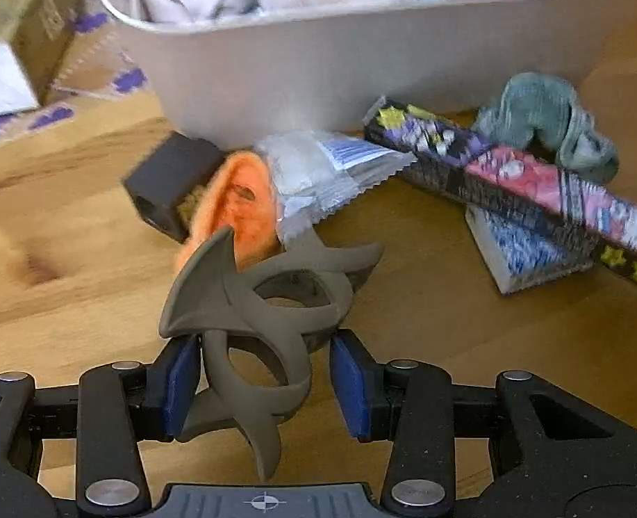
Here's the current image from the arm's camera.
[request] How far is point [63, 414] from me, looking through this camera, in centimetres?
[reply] Around 9.0 centimetres
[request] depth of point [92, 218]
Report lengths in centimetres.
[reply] Around 27.0 centimetres
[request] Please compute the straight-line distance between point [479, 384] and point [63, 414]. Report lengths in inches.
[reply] Around 7.0 inches
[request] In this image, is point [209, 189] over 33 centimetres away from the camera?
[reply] No
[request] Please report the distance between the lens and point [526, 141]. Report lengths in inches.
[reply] Around 9.6 inches
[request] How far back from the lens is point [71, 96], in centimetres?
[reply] Around 32.4 centimetres
